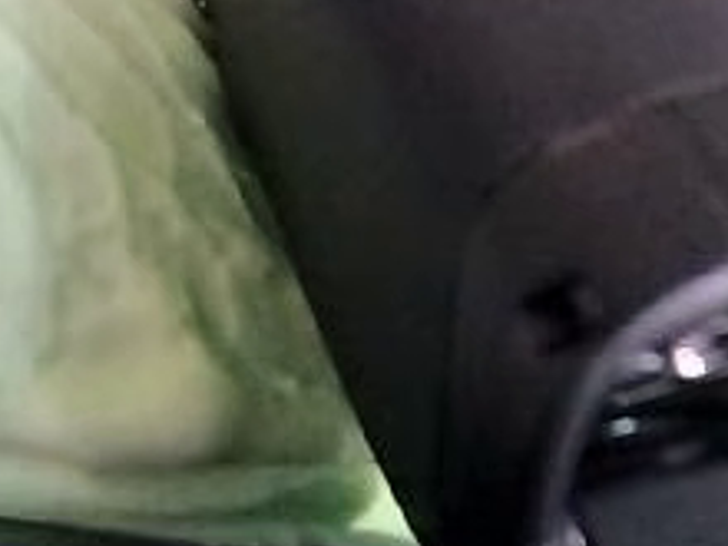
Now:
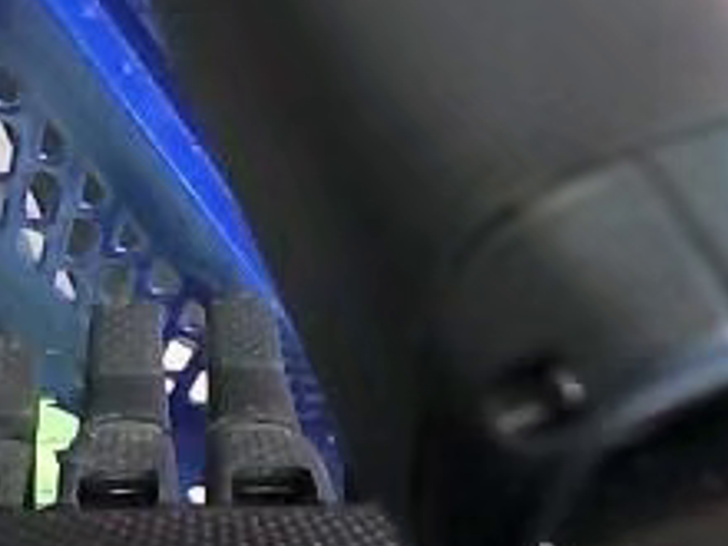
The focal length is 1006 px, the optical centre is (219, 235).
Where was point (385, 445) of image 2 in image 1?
on the gripper
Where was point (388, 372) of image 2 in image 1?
on the gripper
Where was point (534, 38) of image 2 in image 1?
moved
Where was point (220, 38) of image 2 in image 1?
on the gripper
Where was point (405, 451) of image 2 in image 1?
on the gripper
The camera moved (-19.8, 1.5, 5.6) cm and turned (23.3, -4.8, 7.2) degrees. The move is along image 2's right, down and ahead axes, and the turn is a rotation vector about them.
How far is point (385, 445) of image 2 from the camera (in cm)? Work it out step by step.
Match in image 1: it moves with the camera, so can't triangulate
Estimated depth ≈ 6.3 cm
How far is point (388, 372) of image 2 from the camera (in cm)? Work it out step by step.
Match in image 1: it moves with the camera, so can't triangulate
Estimated depth ≈ 6.1 cm
